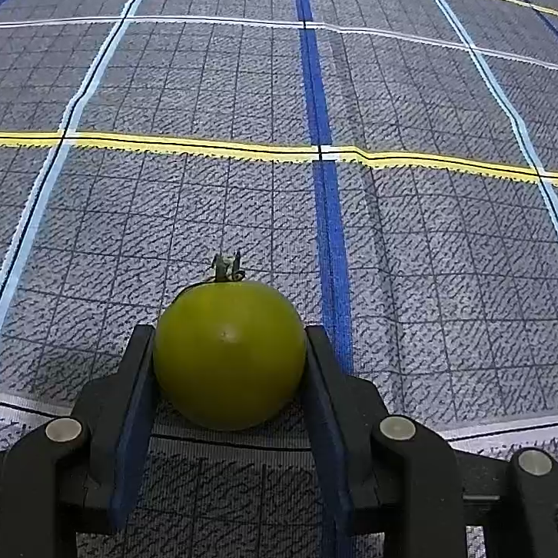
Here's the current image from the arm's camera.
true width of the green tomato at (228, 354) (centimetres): 3.6
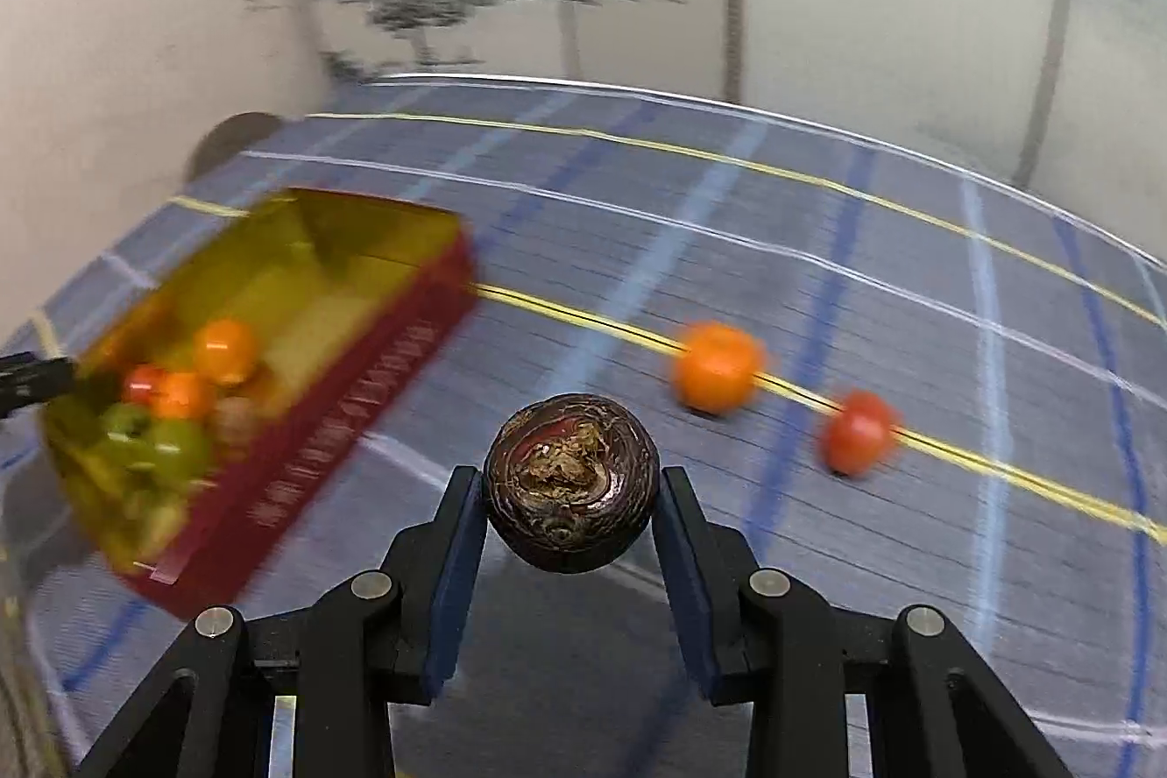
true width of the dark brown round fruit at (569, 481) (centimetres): 3.7
